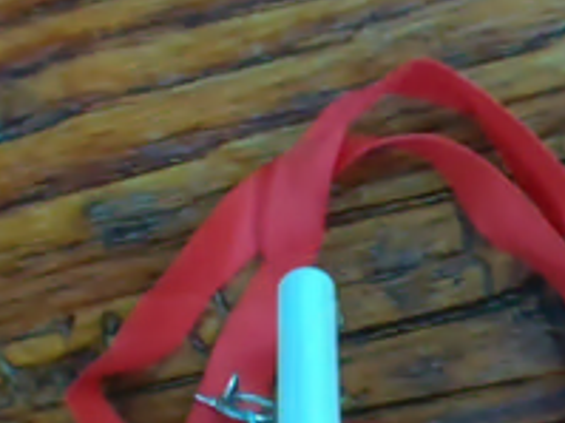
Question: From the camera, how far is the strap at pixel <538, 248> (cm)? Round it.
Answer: Approx. 47 centimetres

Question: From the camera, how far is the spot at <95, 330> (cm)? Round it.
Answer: Approx. 49 centimetres

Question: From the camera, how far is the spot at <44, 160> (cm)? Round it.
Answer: Approx. 50 centimetres

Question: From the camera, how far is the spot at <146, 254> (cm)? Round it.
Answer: Approx. 49 centimetres

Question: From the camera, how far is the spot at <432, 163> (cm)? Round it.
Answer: Approx. 48 centimetres

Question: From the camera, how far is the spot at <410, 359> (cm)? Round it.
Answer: Approx. 48 centimetres

